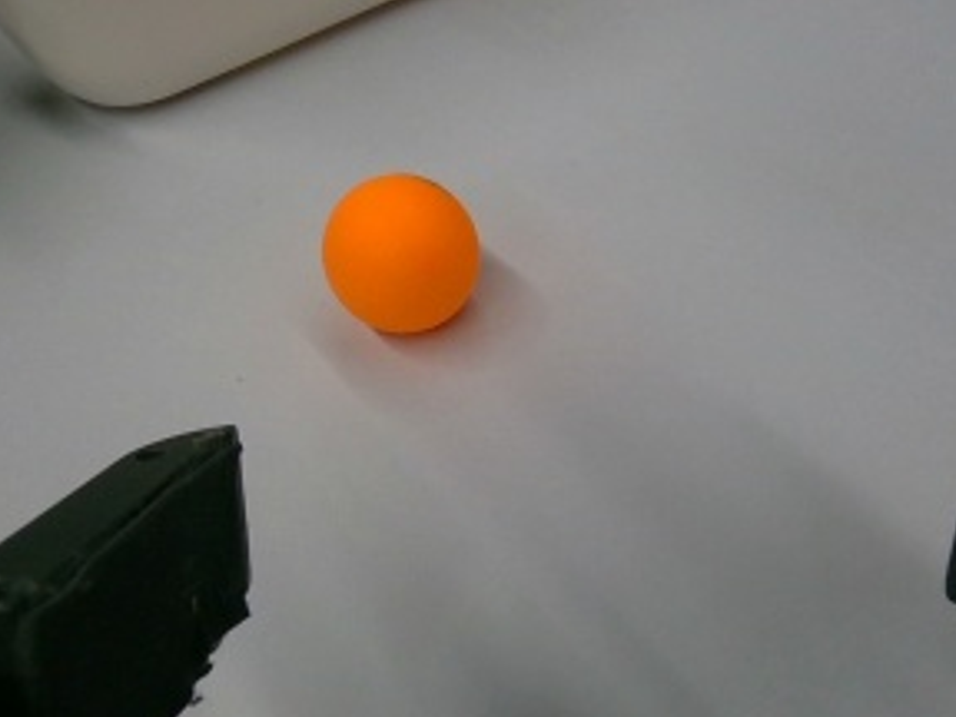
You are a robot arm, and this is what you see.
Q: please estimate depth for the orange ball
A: 17.2 cm
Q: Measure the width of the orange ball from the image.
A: 4.0 cm
